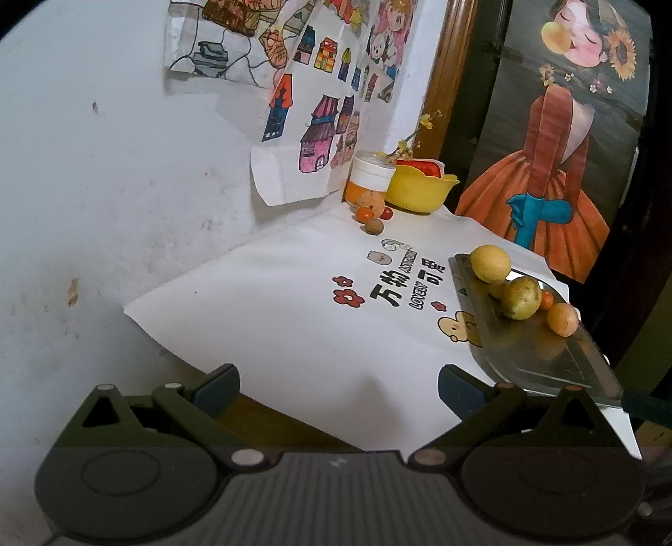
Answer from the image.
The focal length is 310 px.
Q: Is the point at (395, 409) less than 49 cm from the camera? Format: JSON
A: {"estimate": true}
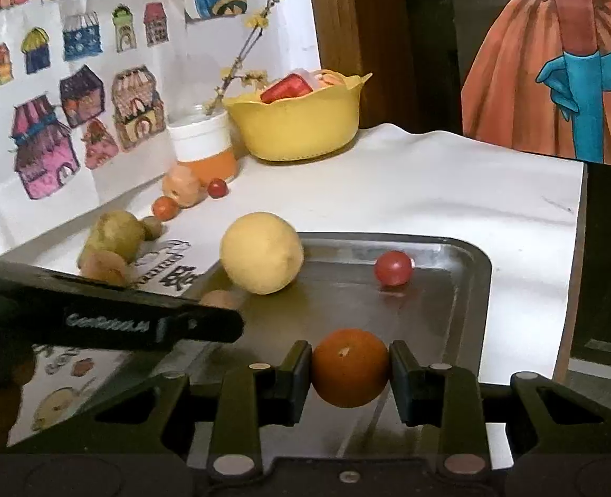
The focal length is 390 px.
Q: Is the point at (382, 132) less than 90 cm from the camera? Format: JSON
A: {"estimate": true}
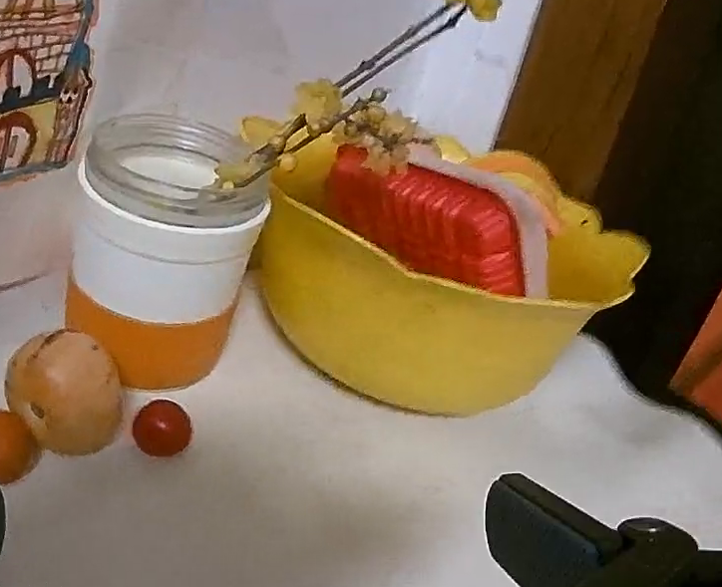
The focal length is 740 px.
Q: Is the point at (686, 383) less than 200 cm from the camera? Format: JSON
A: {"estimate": true}
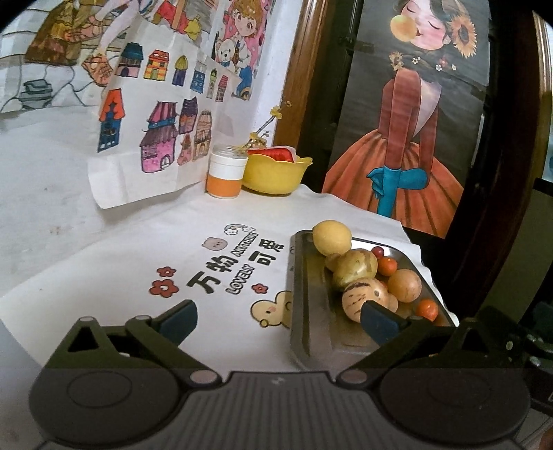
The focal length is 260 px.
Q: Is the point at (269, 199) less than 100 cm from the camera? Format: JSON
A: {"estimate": true}
